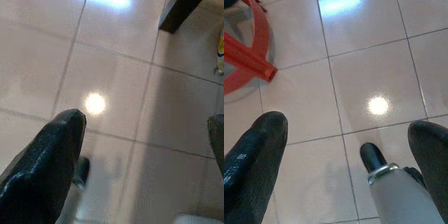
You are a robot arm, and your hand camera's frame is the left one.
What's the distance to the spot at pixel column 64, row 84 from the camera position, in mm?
About 670 millimeters.

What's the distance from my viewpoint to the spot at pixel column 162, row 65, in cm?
About 71.9 centimeters.

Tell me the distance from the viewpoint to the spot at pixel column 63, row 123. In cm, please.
About 7.8 centimeters.

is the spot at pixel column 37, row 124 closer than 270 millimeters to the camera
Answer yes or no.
No.

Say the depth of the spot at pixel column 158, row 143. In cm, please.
About 69.5 centimeters.

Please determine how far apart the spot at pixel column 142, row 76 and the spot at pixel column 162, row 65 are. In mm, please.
About 94 millimeters.

